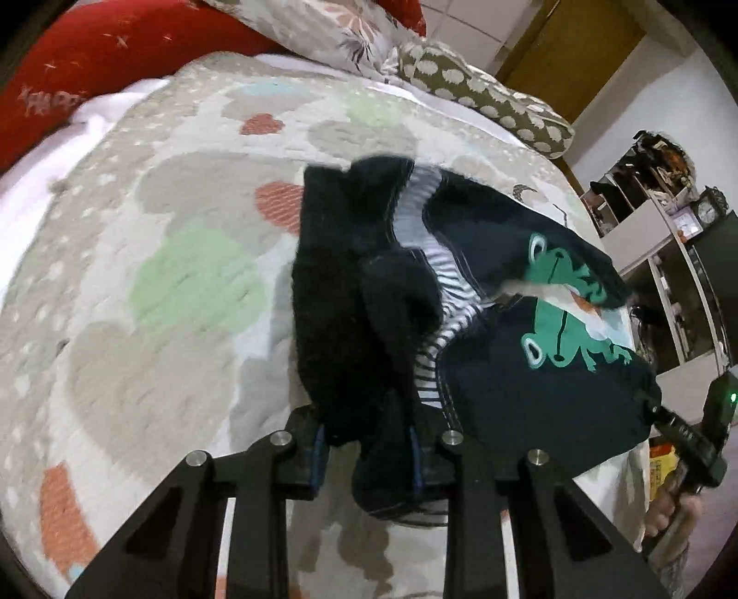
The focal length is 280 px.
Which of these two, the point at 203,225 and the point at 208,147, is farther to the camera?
the point at 208,147

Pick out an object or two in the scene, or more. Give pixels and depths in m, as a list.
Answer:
- quilted bedspread [184, 286]: 0.154 m

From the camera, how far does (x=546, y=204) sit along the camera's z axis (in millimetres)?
342

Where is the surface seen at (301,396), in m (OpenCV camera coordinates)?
(-0.037, 0.049, 0.152)

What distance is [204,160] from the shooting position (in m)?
0.199

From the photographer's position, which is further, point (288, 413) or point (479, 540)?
point (288, 413)

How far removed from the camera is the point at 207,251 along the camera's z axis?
16.9 centimetres

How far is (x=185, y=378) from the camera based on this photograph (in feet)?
0.438

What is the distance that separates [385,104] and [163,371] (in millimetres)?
404

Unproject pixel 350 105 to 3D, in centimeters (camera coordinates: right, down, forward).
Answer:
(-2.0, -25.7, 28.9)

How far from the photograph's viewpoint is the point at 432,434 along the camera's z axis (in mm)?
81

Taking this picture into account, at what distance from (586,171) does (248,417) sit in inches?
117.23

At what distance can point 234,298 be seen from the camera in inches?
6.38

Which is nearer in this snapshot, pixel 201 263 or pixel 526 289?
pixel 201 263

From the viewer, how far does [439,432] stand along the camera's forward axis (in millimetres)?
81

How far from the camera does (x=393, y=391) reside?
4.26 inches

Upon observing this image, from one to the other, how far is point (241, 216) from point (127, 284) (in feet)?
0.321

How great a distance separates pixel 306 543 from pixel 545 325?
244 millimetres
